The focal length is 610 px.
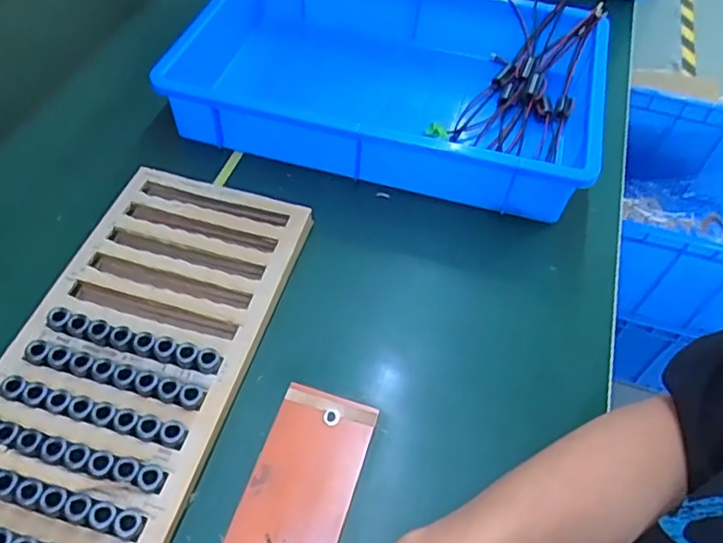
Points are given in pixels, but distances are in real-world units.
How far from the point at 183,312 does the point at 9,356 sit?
0.427ft

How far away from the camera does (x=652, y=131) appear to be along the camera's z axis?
1224mm

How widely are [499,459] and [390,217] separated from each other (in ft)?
0.805

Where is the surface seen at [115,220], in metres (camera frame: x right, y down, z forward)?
(-0.217, -0.045, 0.535)

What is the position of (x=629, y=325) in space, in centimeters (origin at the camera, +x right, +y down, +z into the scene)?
(50.2, 10.1, 116.1)

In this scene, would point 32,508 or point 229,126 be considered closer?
point 32,508

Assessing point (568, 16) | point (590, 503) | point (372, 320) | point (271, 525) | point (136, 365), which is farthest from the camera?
point (568, 16)

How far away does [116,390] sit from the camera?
17.41 inches

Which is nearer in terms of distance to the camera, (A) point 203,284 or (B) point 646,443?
(B) point 646,443

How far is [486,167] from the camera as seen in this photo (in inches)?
21.60

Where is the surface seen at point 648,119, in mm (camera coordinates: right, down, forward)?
(557, -295, 1207)

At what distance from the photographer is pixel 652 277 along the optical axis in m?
1.064

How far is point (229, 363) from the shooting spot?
46.5cm

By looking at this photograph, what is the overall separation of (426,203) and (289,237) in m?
0.148

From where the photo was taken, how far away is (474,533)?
0.358 m

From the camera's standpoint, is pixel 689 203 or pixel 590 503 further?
pixel 689 203

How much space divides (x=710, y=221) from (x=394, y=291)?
913 millimetres

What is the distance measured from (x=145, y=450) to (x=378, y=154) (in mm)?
322

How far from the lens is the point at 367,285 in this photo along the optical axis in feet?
1.794

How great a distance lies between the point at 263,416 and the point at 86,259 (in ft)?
0.664

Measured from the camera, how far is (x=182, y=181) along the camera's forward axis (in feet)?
1.862

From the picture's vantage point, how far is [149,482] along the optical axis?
402mm

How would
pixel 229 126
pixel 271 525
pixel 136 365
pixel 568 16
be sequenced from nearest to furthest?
pixel 271 525
pixel 136 365
pixel 229 126
pixel 568 16
